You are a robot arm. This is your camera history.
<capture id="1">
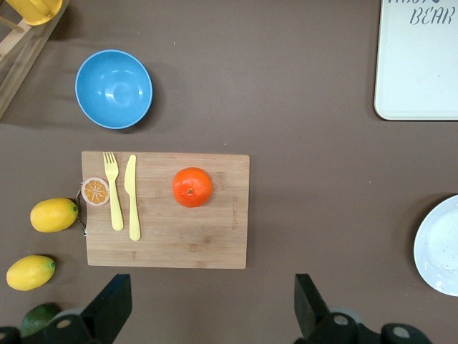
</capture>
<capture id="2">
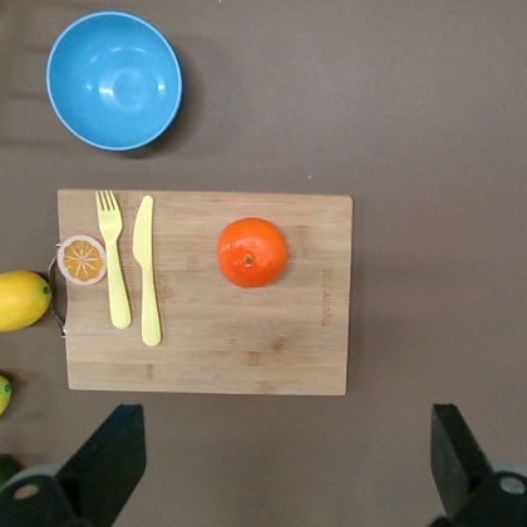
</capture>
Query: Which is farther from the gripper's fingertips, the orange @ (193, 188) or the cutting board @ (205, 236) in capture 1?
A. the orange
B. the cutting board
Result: B
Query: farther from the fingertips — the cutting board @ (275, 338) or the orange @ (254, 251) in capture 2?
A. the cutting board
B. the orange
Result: A
